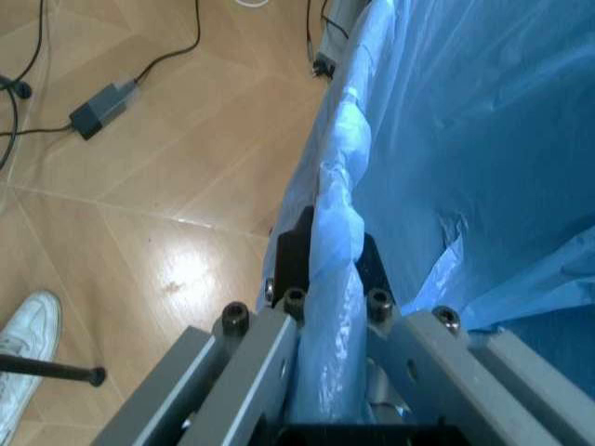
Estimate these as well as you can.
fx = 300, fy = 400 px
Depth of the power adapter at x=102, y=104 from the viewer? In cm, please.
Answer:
About 78.8 centimeters.
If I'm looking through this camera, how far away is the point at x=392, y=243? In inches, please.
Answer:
Roughly 9.8 inches.
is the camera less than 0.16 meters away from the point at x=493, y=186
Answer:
No.
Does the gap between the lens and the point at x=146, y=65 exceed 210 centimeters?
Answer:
No.
